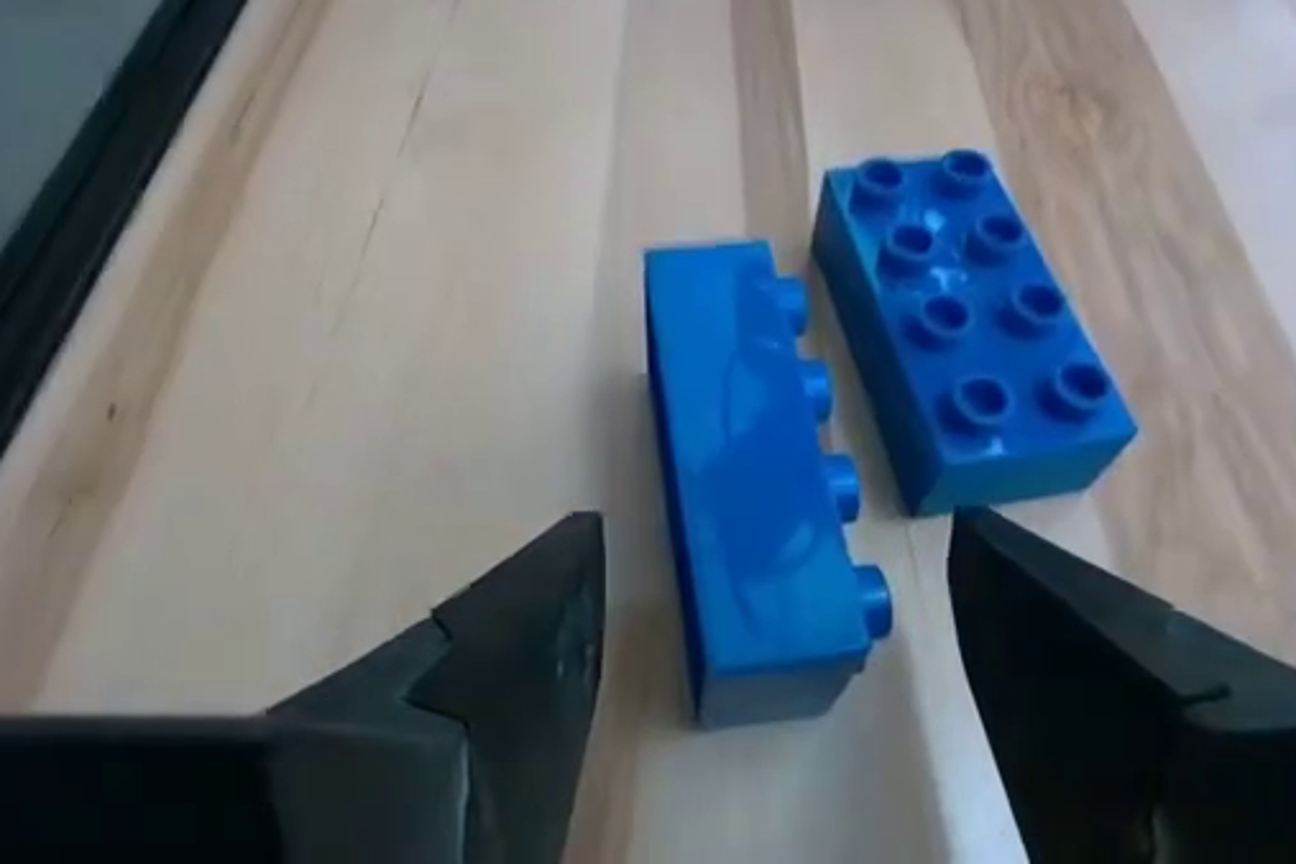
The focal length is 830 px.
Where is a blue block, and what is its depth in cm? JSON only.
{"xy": [1000, 415], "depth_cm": 12.0}
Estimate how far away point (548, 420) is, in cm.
14.4
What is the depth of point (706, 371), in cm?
11.2
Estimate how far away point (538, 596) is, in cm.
8.0
